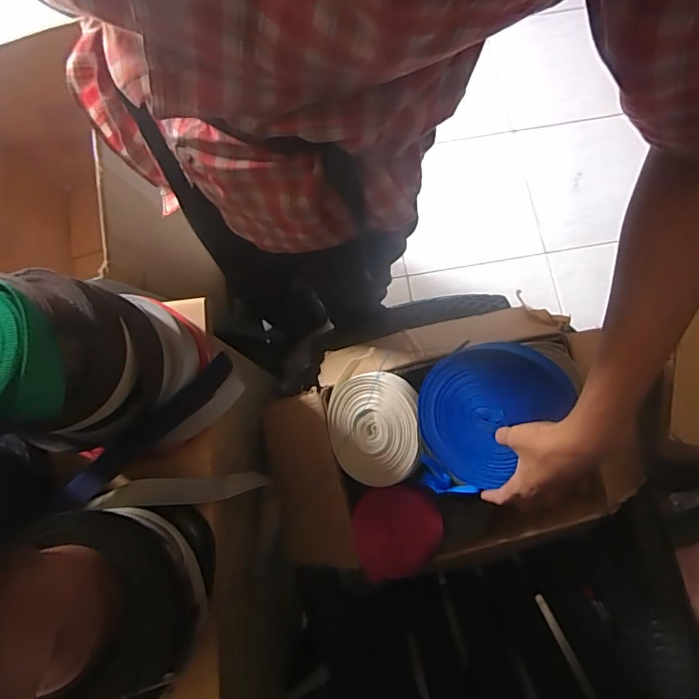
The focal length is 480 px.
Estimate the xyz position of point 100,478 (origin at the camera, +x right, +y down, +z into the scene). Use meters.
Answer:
(-0.223, 0.117, 0.454)

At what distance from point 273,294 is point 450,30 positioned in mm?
935

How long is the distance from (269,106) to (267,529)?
0.59m

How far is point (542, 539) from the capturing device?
0.80 m

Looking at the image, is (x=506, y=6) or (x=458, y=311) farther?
(x=458, y=311)

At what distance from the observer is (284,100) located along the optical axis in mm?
301

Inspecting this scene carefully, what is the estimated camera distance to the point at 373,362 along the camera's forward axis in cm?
71.1

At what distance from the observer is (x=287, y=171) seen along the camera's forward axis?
391mm

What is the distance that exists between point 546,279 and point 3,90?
51.49 inches

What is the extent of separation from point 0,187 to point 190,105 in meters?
0.88

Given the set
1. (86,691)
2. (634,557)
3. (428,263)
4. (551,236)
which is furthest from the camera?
(428,263)

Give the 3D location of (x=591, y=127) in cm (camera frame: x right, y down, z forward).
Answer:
(72.9, -66.7, 139.6)

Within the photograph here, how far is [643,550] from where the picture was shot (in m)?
0.70

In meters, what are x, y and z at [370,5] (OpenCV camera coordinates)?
(0.009, -0.129, 0.180)

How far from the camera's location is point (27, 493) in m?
0.43

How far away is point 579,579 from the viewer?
72.1cm

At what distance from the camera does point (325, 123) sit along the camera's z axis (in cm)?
31.6

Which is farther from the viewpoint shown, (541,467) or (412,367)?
(412,367)

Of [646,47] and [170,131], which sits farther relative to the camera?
[170,131]

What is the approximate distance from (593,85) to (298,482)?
1.55 metres

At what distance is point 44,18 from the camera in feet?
6.55

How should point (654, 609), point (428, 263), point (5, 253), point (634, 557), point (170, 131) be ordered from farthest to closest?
1. point (428, 263)
2. point (5, 253)
3. point (634, 557)
4. point (654, 609)
5. point (170, 131)

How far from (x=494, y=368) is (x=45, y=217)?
979mm
